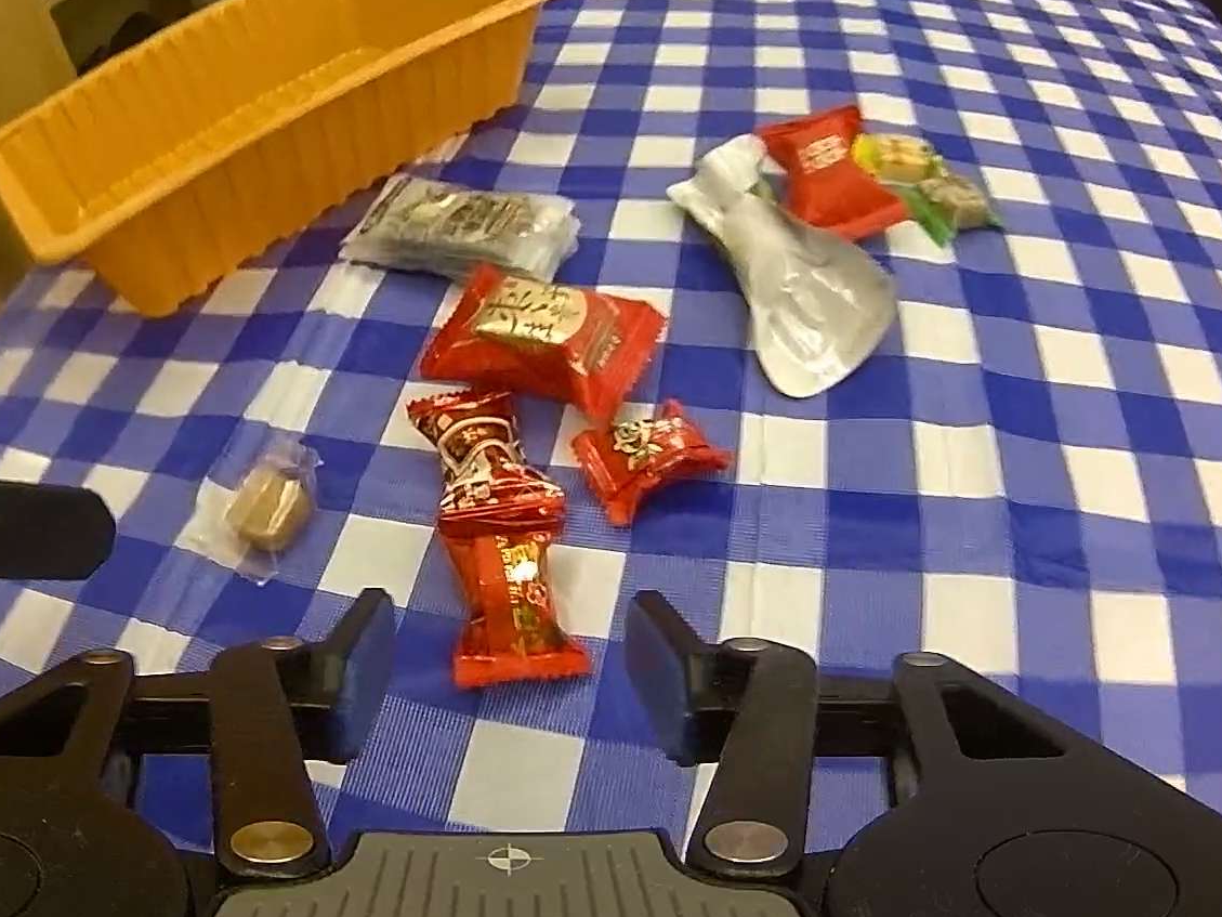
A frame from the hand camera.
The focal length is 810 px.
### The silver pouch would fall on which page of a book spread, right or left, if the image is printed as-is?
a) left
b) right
b

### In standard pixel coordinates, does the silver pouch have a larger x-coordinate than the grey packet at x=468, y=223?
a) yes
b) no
a

